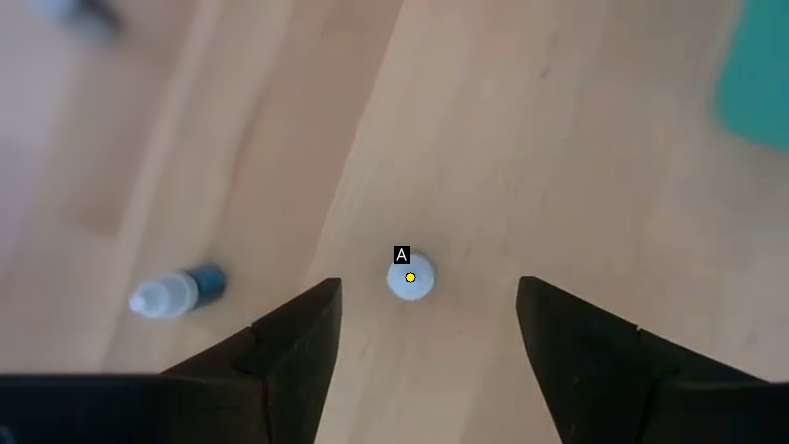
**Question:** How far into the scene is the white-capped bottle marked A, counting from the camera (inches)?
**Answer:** 6.3 inches

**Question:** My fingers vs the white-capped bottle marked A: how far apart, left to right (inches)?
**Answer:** 0.2 inches to the left

